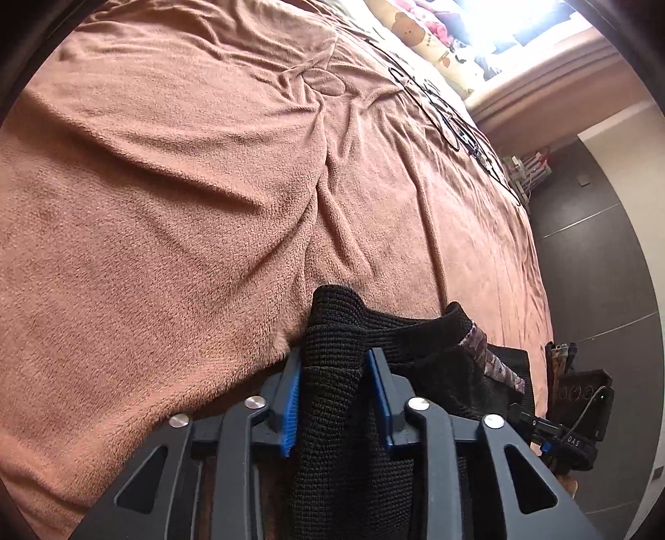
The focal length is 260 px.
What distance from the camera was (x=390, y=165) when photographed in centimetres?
22.9

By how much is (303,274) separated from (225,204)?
53 mm

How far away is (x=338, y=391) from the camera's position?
98mm

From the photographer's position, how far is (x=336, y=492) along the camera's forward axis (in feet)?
0.261

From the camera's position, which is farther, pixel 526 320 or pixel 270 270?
pixel 526 320

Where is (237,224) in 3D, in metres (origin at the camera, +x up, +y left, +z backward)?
(0.030, 0.047, -0.115)

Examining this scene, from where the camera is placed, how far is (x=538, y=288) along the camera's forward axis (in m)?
0.507

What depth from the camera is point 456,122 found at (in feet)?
1.464

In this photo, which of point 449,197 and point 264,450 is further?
point 449,197

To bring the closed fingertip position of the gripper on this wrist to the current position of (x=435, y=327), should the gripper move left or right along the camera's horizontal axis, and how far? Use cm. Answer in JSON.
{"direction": "right", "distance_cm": 5.7}

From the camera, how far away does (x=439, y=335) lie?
0.438 ft

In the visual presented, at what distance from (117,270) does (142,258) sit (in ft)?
0.041

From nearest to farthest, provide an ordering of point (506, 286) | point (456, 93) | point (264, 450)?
point (264, 450), point (506, 286), point (456, 93)

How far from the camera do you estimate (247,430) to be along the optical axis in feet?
0.207

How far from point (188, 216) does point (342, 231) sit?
0.288 ft

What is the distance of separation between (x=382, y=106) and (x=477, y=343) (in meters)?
0.295

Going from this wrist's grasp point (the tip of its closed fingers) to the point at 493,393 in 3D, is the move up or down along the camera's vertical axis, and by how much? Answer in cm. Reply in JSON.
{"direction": "down", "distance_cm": 4.9}

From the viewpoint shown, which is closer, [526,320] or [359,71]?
[359,71]

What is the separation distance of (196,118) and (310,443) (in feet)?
0.610

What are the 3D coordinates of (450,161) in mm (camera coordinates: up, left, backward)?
(199, -184, -339)

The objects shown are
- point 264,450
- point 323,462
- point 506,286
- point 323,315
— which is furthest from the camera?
point 506,286

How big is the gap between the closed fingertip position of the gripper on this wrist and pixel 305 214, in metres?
0.079

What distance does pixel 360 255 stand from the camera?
15.6 cm

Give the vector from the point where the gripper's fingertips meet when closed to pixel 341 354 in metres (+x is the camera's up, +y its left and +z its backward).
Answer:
(0.006, -0.003, 0.024)

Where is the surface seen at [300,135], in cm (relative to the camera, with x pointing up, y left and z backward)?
(11.5, 2.5, -16.8)

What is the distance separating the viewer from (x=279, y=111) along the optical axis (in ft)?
0.540

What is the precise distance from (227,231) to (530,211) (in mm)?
1929
